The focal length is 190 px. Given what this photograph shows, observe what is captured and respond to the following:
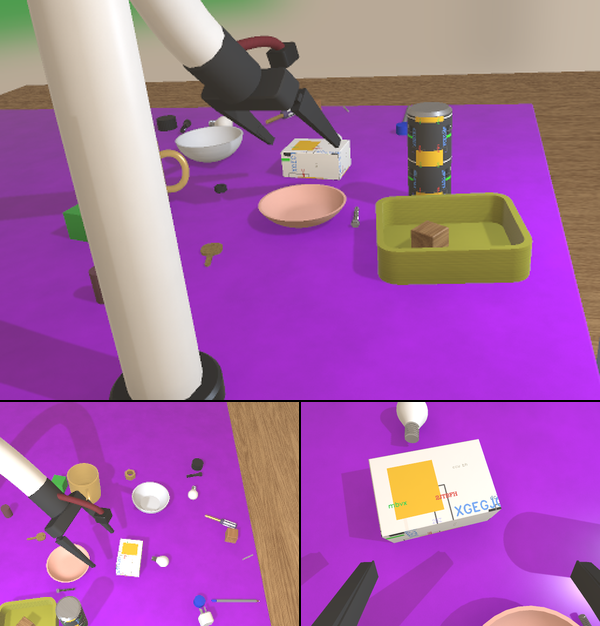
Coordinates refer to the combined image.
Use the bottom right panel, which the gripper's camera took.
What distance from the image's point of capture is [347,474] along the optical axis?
0.186 m

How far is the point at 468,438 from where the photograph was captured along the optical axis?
8.09 inches

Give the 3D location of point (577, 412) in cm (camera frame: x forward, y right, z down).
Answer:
(22.4, 15.0, -11.9)

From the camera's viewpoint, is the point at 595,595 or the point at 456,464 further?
the point at 456,464

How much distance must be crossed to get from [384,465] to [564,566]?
0.181 metres

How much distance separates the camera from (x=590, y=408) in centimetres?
22.7

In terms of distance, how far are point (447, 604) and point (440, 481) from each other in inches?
4.08

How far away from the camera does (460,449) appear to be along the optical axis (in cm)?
15.4

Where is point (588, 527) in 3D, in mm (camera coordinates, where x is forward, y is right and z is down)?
(189, 137, 13)

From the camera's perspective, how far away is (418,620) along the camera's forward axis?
15.8 centimetres

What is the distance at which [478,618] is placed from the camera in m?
0.161

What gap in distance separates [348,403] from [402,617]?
0.222 m

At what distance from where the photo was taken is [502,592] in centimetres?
16.8

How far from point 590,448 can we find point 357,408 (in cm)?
26.0

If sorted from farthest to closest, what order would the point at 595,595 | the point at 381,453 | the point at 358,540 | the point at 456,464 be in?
the point at 381,453
the point at 358,540
the point at 456,464
the point at 595,595

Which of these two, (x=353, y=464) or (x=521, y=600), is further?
(x=353, y=464)

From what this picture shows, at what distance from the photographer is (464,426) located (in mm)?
209

